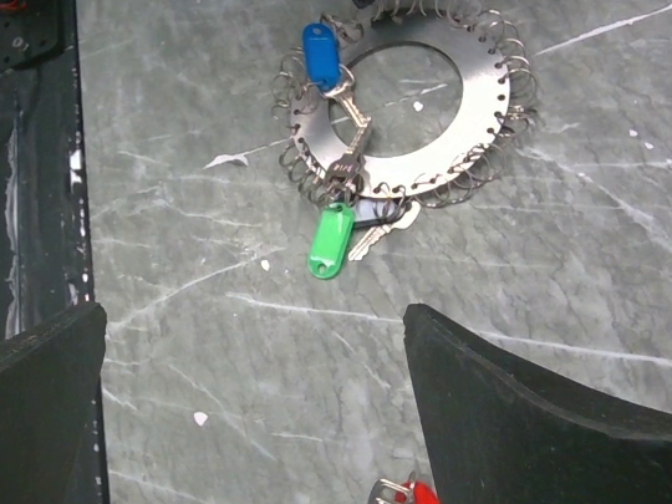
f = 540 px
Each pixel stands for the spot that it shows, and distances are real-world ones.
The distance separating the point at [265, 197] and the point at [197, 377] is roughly 12.9 cm.
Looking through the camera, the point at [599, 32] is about 34.4 cm away.
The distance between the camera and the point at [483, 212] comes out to 33.1 cm.
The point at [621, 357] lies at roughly 29.6 cm from the camera.
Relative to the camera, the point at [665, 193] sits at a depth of 31.2 cm.
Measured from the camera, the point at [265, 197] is 36.7 cm away.
